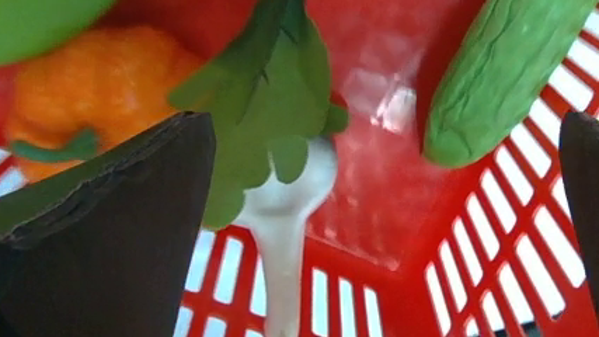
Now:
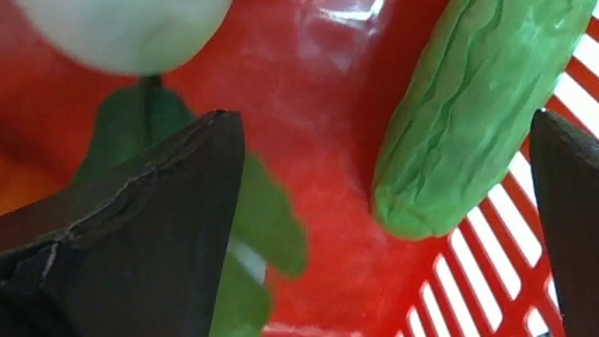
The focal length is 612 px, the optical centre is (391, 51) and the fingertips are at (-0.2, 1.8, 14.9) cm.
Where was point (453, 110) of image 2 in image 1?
[494, 47]
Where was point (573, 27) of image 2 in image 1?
out of view
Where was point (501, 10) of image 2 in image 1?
out of view
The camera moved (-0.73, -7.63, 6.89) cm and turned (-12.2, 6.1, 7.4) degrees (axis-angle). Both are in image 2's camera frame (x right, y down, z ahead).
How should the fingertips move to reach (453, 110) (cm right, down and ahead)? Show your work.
Same point in image 1: (494, 47)
Lens distortion: small
Without the rotation = (494, 47) rotated by (12.2, -6.1, -7.4) degrees = (420, -94)
Parallax in y = -94 - 110 = -204 px
Pixels from centre = -94 - 51 = -145 px
Depth = (focal length × move down - pixels from centre × move ahead) / parallax = (612 × (-7.63) - (-145) × 6.89) / (-204) = (-4669.56 - (-999.05)) / (-204) = -3670.51 / (-204) = 18.0 cm
Right of the camera = (x - centre x) × depth / focal length = (453 - 391) × 18.0 / 612 = 1.8 cm
Down from the camera = (y - centre y) × depth / focal length = (110 - 51) × 18.0 / 612 = 1.7 cm
Offset = (right, down, depth) - fingertips = (1.8, 1.7, 18.0) - (-0.2, 1.8, 14.9) = (2.0, -0.1, 3.1) cm
Between the fingers? no
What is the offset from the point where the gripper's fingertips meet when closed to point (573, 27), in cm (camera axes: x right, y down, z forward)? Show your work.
Same point in image 1: out of view, so can't triangulate
Depth ≈ 17.3 cm
Right of the camera = (x - centre x) × depth / focal length = (573 - 391) × 17.3 / 612 = 5.1 cm
Down from the camera = (y - centre y) × depth / focal length = (27 - 51) × 17.3 / 612 = -0.7 cm
Offset = (right, down, depth) - fingertips = (5.1, -0.7, 17.3) - (-0.2, 1.8, 14.9) = (5.3, -2.5, 2.4) cm
Between the fingers? no
